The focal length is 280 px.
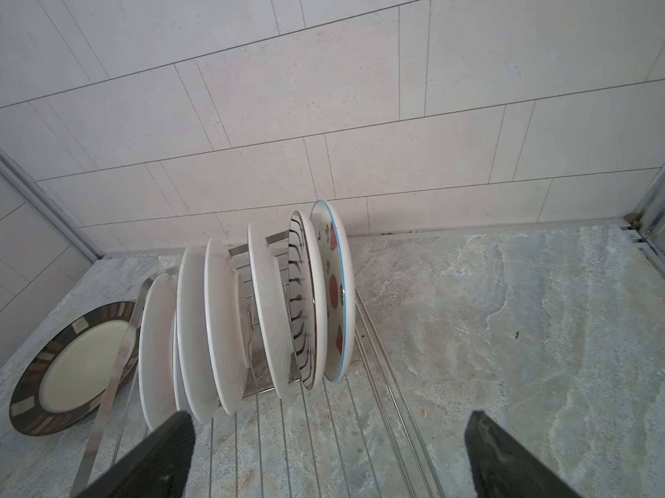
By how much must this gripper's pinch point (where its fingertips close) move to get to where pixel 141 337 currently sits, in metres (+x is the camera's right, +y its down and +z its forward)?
(-0.183, 0.025, 0.172)

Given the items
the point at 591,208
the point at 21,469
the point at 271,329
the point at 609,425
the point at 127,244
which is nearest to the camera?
the point at 271,329

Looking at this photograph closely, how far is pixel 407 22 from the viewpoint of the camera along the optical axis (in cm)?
38.5

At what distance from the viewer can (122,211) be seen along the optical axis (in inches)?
25.33

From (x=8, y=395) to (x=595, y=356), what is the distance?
908 millimetres

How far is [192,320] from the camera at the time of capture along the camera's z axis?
25.8cm

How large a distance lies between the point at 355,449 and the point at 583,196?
1.774 ft

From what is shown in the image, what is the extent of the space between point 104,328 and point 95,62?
42.5 cm

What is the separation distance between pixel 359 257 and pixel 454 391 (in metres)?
0.266

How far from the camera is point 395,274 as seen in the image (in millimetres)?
494

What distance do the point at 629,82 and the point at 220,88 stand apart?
574 millimetres

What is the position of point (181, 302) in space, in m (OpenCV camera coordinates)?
(-0.142, 0.048, 0.253)

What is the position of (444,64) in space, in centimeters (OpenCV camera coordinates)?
(15.3, -23.6, 41.0)

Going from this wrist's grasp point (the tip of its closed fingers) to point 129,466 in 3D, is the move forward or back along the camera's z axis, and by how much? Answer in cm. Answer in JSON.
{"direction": "back", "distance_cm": 2.7}

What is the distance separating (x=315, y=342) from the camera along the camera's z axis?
0.260 m

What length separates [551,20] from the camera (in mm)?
371

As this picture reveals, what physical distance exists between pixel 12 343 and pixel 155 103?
58.0 centimetres

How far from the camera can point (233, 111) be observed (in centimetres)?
47.8

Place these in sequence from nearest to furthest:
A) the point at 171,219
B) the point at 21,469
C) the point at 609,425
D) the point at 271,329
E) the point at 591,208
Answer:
the point at 271,329, the point at 609,425, the point at 21,469, the point at 591,208, the point at 171,219

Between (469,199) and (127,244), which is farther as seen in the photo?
(127,244)

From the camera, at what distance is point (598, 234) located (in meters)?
0.481

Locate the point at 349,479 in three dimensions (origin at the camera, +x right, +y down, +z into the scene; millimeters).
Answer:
(19, 242, 298)

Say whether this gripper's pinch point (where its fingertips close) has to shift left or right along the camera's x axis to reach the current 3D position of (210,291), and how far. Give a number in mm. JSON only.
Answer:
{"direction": "left", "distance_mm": 110}

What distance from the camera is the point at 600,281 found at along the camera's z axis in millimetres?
419

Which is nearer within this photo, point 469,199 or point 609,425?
point 609,425

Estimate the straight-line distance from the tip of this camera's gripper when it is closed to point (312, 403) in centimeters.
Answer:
30.6

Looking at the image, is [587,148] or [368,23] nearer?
[368,23]
